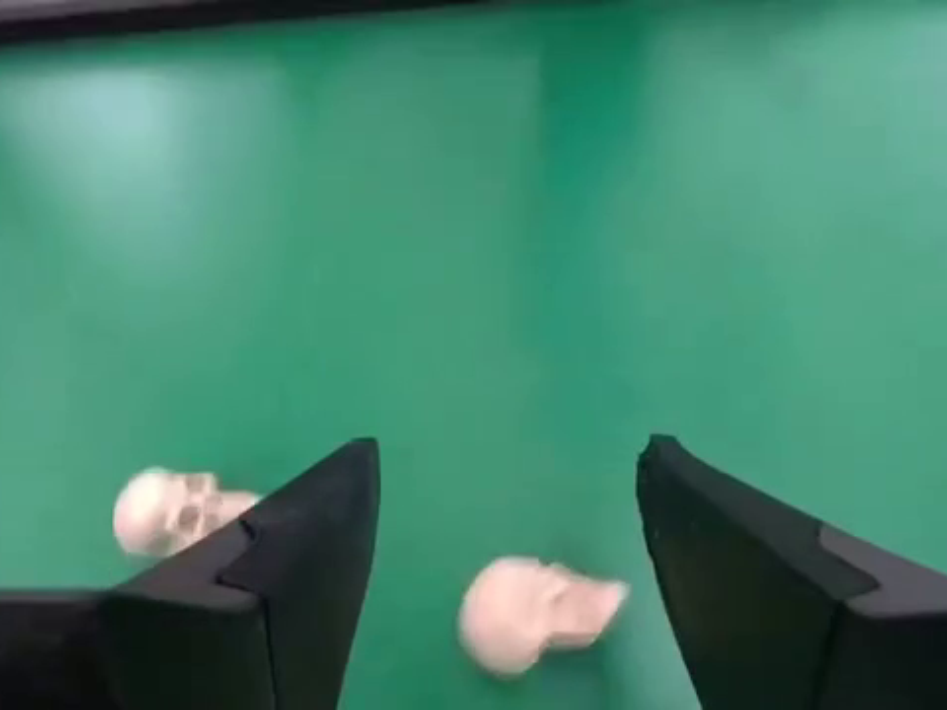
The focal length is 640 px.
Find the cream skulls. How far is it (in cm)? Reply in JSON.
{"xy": [533, 606], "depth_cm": 13.1}
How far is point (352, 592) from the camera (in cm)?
8.6
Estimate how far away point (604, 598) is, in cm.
13.4
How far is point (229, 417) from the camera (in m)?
0.175
